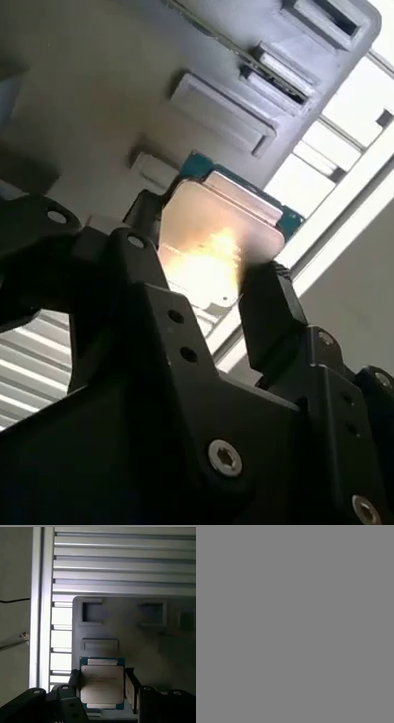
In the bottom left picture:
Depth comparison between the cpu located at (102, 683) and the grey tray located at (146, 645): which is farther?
The grey tray is further away.

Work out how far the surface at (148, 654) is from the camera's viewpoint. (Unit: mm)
Close to 274 mm.

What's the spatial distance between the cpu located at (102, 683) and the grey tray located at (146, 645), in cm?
14.2 cm or so.

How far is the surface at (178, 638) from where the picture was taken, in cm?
Approximately 21.1 cm.

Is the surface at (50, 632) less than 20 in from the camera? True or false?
true

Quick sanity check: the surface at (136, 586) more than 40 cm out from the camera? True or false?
false

